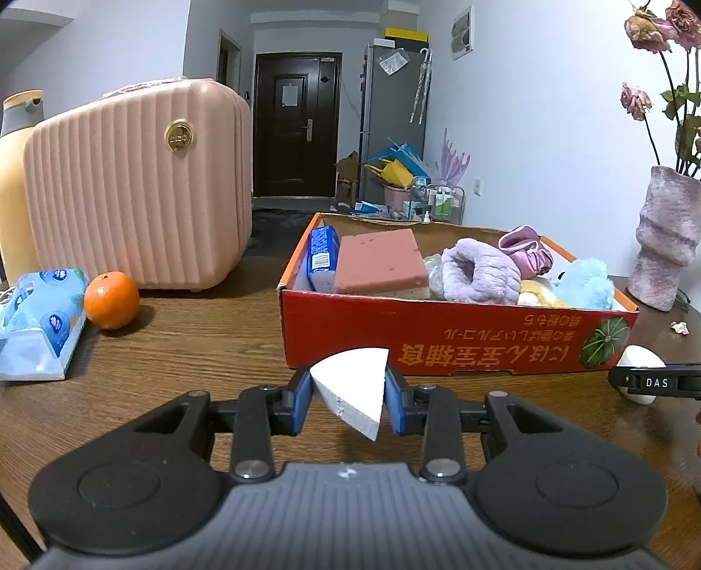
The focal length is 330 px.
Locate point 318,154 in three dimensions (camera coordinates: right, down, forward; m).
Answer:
(-0.418, -1.913, 4.245)

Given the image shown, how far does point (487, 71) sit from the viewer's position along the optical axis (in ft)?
4.441

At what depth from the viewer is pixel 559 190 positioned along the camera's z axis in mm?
953

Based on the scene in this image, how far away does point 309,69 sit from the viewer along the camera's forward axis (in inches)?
143.79

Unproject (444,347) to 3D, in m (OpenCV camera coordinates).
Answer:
(0.071, 0.040, 0.234)

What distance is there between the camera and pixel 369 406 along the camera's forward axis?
121 millimetres

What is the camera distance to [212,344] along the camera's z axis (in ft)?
0.885

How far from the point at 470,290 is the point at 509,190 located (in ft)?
4.278

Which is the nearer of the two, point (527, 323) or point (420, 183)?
point (527, 323)

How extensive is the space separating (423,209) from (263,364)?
5.970 feet

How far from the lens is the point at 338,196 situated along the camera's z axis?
438.2 cm

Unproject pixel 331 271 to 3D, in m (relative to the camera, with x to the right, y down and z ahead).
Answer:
(-0.015, -0.018, 0.275)

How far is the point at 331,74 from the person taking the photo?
3.701 meters

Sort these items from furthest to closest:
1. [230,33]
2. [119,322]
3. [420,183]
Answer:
[230,33] > [420,183] > [119,322]

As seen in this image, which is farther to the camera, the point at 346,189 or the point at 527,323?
the point at 346,189

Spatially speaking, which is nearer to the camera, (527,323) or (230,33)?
(527,323)

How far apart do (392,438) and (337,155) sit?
4.559m

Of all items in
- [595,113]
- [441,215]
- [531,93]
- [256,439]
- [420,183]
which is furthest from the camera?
[420,183]

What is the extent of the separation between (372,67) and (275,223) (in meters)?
2.073

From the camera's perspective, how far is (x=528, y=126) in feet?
3.612

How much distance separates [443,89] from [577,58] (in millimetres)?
1542

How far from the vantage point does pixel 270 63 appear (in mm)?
3552

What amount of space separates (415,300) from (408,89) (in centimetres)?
283.4
